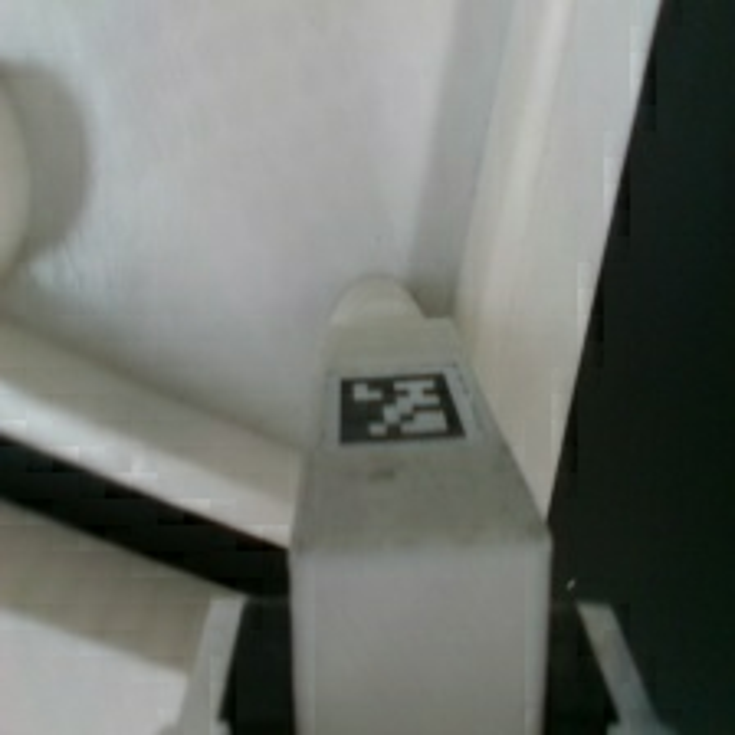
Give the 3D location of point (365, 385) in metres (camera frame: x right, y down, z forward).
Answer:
(-0.001, 0.002, 0.089)

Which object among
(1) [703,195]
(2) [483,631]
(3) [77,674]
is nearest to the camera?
(2) [483,631]

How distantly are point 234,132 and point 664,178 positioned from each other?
12.8 centimetres

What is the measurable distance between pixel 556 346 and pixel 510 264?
1.7 cm

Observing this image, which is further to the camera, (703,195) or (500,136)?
(703,195)

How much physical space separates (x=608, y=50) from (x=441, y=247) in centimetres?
5.1

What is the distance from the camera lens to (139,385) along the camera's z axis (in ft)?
0.488

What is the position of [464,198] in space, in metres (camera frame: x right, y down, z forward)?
(0.027, -0.027, 0.152)

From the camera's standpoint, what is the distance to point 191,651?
5.41 inches

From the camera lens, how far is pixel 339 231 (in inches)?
5.89

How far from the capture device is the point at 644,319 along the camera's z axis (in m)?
0.163

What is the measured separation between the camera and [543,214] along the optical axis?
129 millimetres

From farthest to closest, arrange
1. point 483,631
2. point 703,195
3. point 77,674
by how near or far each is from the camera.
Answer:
1. point 703,195
2. point 77,674
3. point 483,631

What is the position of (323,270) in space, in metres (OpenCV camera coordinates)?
(-0.014, -0.015, 0.150)

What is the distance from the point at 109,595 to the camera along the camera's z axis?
0.138 m

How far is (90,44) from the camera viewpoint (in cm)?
13.8

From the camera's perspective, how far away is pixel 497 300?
0.131 metres

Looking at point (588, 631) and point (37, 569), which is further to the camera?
point (37, 569)

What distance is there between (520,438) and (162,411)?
9.6 centimetres

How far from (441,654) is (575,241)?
0.087 meters

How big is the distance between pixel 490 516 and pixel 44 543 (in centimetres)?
13.0

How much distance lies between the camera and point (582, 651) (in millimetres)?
77
